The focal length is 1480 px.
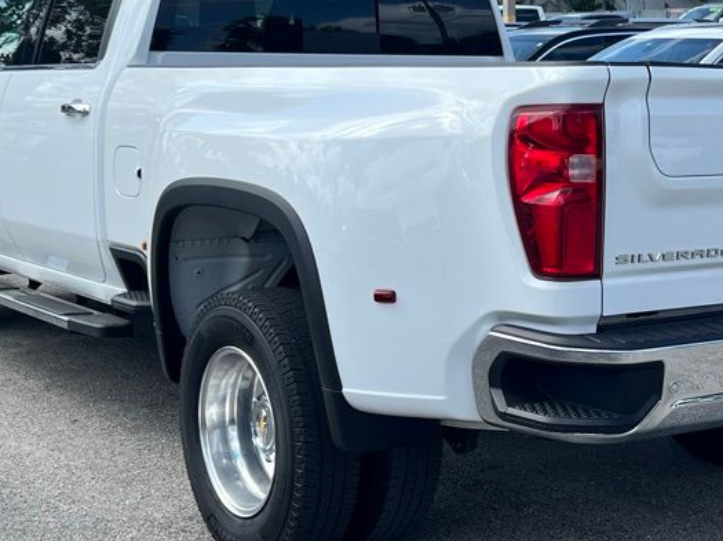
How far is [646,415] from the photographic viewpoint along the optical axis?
3.61m

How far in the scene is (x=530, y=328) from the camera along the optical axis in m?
3.66

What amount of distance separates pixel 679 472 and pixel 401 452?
149 cm

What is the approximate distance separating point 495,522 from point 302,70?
163 centimetres

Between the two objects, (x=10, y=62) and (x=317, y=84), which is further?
(x=10, y=62)

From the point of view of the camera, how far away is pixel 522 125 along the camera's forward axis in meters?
3.59

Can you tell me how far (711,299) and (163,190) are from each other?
197cm

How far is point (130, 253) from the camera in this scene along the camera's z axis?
17.5 feet

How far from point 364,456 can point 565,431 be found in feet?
2.84

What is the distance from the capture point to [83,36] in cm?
597

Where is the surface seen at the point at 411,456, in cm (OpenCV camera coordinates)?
(15, 54, 437)

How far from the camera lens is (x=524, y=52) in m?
18.0

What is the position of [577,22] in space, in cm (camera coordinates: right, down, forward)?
(441, -507, 2975)

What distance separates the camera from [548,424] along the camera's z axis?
3.68 meters

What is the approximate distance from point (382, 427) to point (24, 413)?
106 inches

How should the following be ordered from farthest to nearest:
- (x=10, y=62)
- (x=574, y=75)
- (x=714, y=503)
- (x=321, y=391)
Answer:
(x=10, y=62) > (x=714, y=503) > (x=321, y=391) > (x=574, y=75)

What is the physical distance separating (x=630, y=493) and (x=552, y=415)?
1580 millimetres

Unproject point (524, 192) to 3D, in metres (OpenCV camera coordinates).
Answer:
(0.40, -0.19, 3.61)

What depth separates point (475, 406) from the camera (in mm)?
3817

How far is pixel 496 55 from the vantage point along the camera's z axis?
21.1 feet

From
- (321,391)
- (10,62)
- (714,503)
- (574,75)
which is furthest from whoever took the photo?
(10,62)

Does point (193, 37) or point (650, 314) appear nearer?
point (650, 314)
